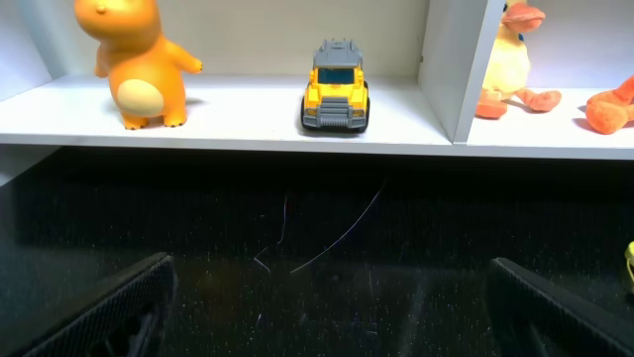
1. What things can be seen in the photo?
Toy truck, orange figure, plush toys, white shelf, dark surface, gripper jaws
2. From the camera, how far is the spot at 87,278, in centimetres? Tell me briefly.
Its depth is about 28.5 cm.
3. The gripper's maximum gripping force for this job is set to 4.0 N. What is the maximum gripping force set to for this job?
The maximum gripping force is set to 4.0 N.
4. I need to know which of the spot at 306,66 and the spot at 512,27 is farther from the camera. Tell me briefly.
The spot at 306,66 is farther.
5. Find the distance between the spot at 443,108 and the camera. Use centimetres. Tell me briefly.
32.2 cm, roughly.
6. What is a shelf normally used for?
It is used for storing or displaying things.
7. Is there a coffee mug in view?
No, there isn't.
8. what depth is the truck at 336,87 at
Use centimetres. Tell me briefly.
28.4 cm, roughly.
